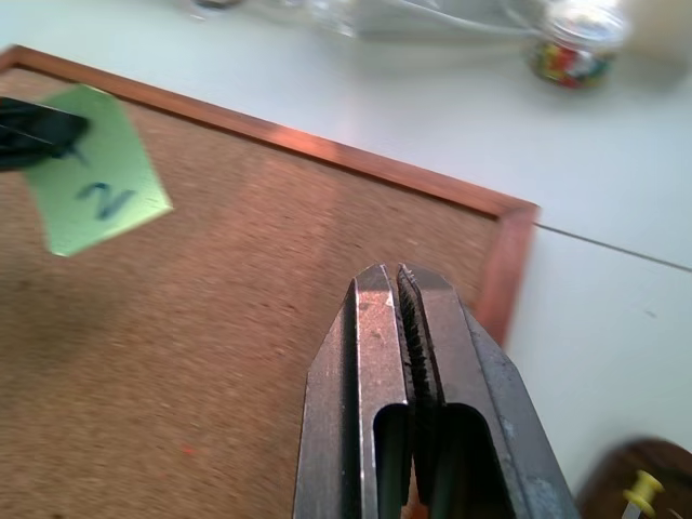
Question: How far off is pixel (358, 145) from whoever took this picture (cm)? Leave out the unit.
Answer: 28.0

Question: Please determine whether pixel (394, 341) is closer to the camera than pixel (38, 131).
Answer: Yep

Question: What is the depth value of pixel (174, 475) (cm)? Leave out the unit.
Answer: 16.6

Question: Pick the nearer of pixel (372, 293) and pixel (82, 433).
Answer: pixel (372, 293)

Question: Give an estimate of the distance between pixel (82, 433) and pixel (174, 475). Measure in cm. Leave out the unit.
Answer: 4.5

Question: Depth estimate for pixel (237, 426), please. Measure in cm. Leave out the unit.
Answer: 17.7

